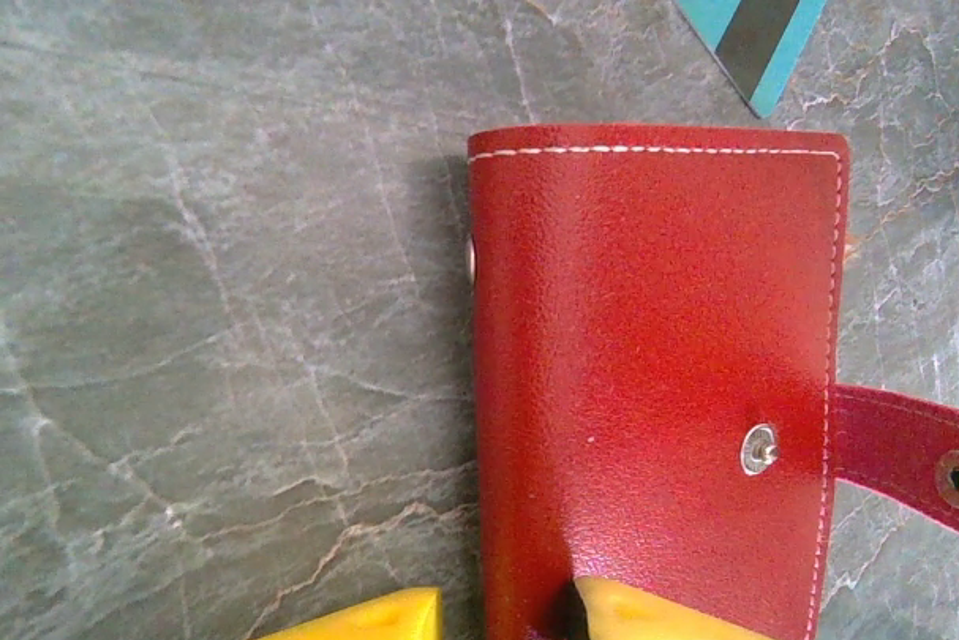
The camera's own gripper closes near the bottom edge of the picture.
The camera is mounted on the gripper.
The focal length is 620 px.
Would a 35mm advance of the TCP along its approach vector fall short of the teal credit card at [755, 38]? Yes.
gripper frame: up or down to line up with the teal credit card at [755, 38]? Up.
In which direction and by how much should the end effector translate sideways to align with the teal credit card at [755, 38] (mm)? 46mm right.
